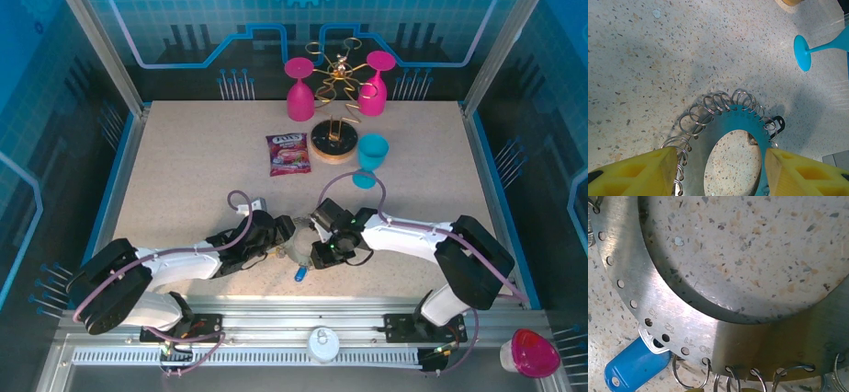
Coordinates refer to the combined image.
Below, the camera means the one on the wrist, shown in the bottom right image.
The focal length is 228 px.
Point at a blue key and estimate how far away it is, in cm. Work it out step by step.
Position in the image: (637, 368)
Opposite edges: (620, 353), (650, 378)
Apparent span = √((650 − 620)² + (378 − 353)²) = 39 px
Physical span ≈ 2.2 cm
Depth = focal length × physical span / apparent span = 228 × 2.2 / 39 = 12.9 cm
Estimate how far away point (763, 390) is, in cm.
10.0
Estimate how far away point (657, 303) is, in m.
0.105
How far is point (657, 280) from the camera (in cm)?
10.1
